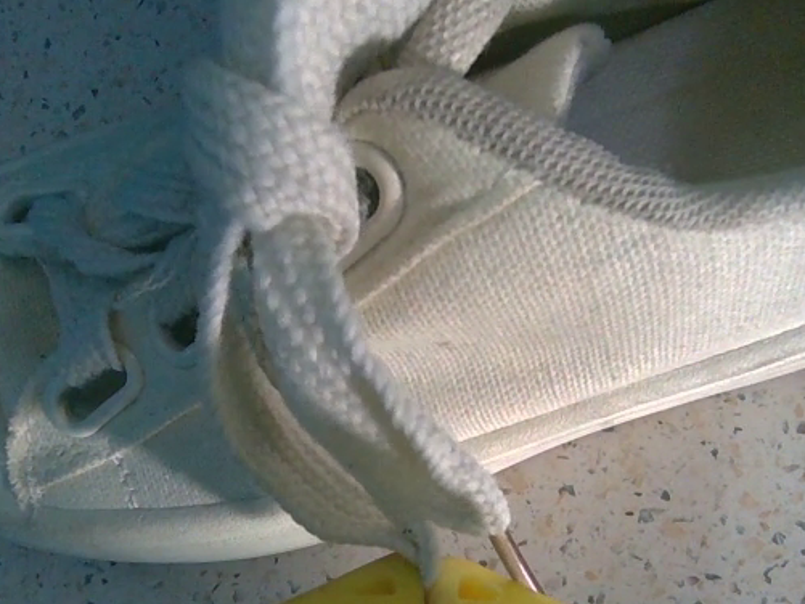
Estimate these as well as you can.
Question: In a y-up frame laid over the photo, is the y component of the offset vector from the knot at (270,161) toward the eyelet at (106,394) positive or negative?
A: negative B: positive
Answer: A: negative

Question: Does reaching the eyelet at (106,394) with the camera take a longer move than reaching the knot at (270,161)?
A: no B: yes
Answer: B: yes

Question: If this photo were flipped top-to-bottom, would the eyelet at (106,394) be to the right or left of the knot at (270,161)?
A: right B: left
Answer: B: left

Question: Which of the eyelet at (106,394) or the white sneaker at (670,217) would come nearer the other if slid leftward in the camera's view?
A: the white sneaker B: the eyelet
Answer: A: the white sneaker

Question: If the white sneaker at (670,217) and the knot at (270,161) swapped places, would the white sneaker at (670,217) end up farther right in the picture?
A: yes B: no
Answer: B: no

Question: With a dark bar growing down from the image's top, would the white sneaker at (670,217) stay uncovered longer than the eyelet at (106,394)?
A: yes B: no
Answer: B: no

